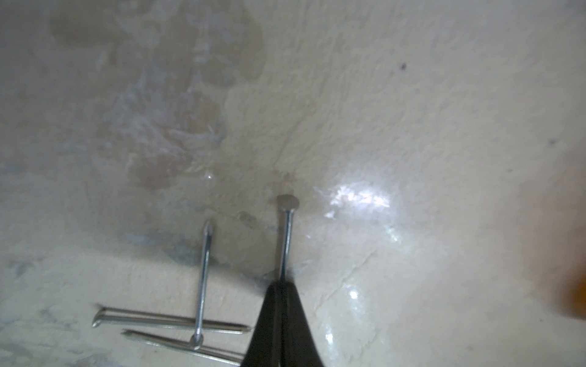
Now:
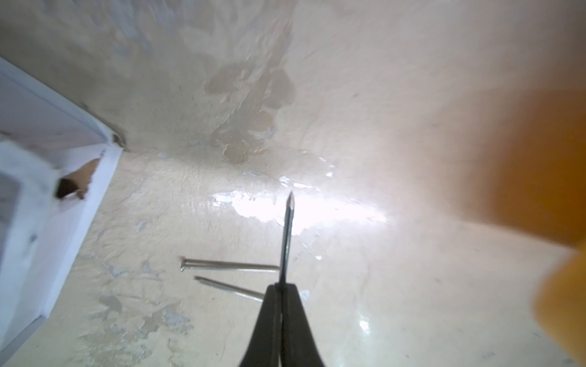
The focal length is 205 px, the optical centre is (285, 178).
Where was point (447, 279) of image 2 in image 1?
[485, 346]
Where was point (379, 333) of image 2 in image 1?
out of view
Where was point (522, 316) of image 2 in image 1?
out of view
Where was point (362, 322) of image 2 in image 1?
out of view
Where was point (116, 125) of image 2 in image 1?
out of view
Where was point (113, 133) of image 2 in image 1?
out of view
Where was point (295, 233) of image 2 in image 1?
hidden
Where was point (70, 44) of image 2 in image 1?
out of view
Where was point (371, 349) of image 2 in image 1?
out of view
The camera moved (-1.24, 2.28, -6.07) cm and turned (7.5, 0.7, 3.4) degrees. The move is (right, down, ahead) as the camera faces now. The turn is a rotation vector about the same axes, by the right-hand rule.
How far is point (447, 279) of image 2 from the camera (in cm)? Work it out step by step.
Match in image 1: (485, 346)
Lens distortion: small, but non-square pixels can throw off triangulation
Depth ≈ 17.1 cm
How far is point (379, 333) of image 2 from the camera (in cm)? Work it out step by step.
Match in image 1: out of view, so can't triangulate
Depth ≈ 19.4 cm
